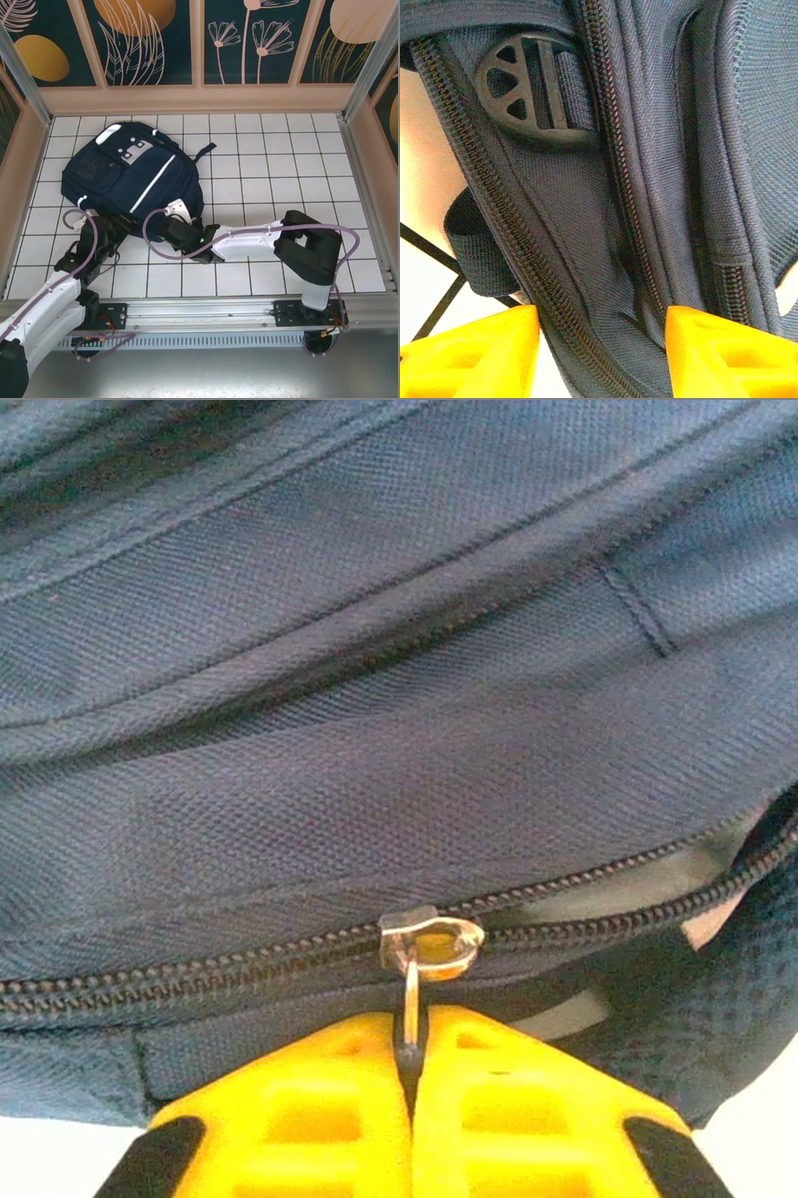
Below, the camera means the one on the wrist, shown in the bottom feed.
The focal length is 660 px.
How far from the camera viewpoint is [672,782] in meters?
0.081

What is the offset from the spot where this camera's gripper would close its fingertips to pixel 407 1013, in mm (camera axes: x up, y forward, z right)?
(9, -11, 0)

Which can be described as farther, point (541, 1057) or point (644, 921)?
point (644, 921)

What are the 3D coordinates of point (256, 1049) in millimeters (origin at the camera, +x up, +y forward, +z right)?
(-34, 88, -19)

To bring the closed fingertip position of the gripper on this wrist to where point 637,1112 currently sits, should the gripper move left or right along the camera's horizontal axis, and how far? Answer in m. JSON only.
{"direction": "right", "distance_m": 0.022}

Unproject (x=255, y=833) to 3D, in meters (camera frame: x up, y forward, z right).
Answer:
(-0.004, 0.078, -0.017)

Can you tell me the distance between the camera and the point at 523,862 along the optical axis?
82 millimetres

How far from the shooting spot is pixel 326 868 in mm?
80

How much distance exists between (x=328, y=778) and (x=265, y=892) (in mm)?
16

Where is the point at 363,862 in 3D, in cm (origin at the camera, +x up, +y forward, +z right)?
(-0.8, 8.0, -0.4)

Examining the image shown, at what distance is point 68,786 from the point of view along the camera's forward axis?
0.077 m

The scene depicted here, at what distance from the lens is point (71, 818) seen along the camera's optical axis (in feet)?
0.252

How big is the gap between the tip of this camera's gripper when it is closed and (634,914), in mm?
37

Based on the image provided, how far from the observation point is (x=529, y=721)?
0.265 ft

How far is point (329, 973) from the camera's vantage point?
8.6cm

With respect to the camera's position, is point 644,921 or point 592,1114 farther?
point 644,921

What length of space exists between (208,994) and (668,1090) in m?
0.075

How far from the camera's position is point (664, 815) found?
82mm

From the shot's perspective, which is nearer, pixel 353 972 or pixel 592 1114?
pixel 592 1114

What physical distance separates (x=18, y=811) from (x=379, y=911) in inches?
1.77

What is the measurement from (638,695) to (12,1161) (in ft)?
0.429

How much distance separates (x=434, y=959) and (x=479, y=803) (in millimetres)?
22

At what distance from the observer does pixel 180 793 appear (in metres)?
0.077

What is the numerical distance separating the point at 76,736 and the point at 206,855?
0.79 inches
